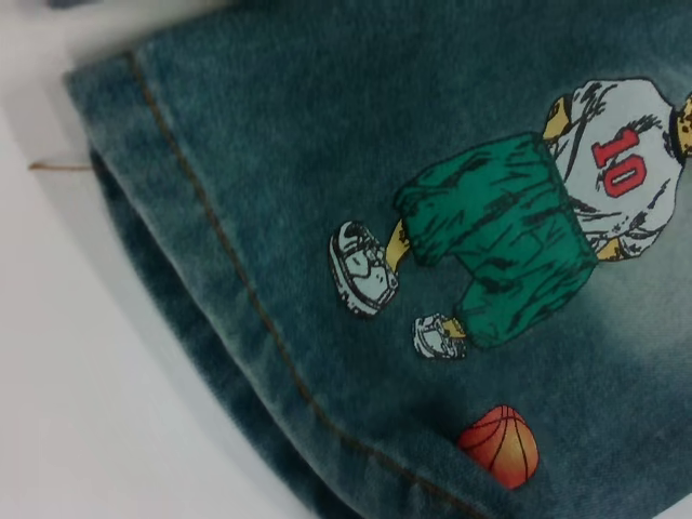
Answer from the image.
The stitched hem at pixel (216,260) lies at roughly 164 millimeters from the camera.
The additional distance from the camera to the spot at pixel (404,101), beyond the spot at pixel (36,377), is 35 millimeters.
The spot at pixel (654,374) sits 229 millimeters from the camera.
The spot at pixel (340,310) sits 181 millimeters from the camera.
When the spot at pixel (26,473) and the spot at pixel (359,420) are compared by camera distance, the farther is the spot at pixel (359,420).
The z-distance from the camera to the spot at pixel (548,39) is 208 millimeters.
